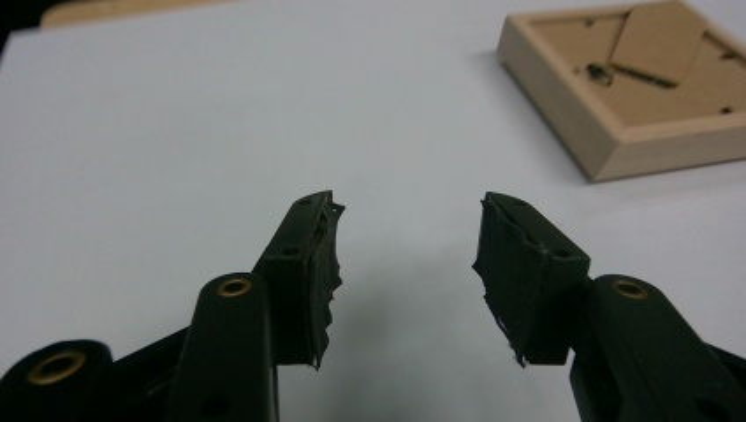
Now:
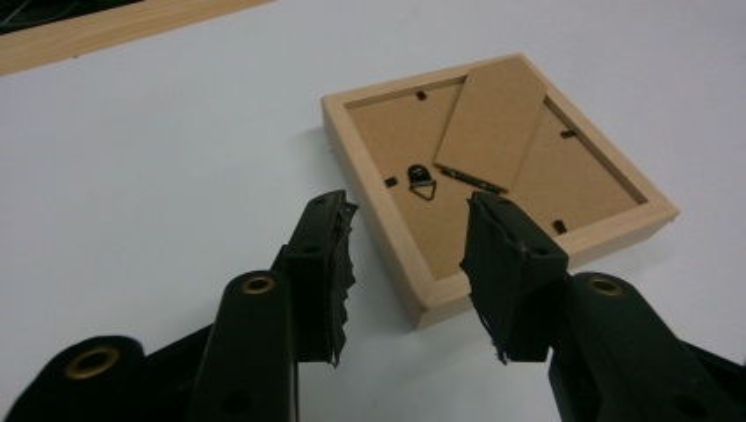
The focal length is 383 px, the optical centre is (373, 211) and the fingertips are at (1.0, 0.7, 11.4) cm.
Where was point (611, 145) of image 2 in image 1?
out of view
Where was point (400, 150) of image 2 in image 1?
[579, 53]
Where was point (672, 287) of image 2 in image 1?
out of view
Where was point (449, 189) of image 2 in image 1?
[624, 81]
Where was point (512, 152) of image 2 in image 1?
[681, 59]
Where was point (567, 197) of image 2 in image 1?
[731, 94]
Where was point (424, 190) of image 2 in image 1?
[602, 81]
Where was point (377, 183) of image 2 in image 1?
[566, 72]
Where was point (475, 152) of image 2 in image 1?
[646, 58]
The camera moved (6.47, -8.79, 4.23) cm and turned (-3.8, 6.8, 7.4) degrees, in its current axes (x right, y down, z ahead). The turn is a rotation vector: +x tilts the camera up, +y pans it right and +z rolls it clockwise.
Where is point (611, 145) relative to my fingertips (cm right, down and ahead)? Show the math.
Match in image 1: out of view, so can't triangulate
Depth by eye ≈ 17.8 cm
Right of the camera = (x - centre x) * depth / focal length = (611 - 373) * 17.8 / 383 = 11.1 cm
Down from the camera = (y - centre y) * depth / focal length = (145 - 211) * 17.8 / 383 = -3.1 cm
Offset = (right, down, depth) - fingertips = (11.1, -3.1, 17.8) - (1.0, 0.7, 11.4) = (10.1, -3.8, 6.4) cm
Would closing now pinch that exact spot? no
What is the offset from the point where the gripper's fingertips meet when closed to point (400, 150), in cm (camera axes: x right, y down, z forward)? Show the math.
Match in image 1: (579, 53)
Lens distortion: small
Corrected for the turn = (579, 53) rotated by (3.8, -6.8, -7.4) degrees = (506, 9)
Parallax in y = 9 - 150 = -141 px
Pixels from centre = 9 - 211 = -202 px
Depth = (focal length * move down - pixels from centre * move ahead) / parallax = (383 * (-8.79) - (-202) * 4.23) / (-141) = (-3366.57 - (-854.46)) / (-141) = -2512.11 / (-141) = 17.8 cm
Right of the camera = (x - centre x) * depth / focal length = (400 - 373) * 17.8 / 383 = 1.3 cm
Down from the camera = (y - centre y) * depth / focal length = (150 - 211) * 17.8 / 383 = -2.8 cm
Offset = (right, down, depth) - fingertips = (1.3, -2.8, 17.8) - (1.0, 0.7, 11.4) = (0.3, -3.5, 6.4) cm
Would closing now pinch that exact spot? no
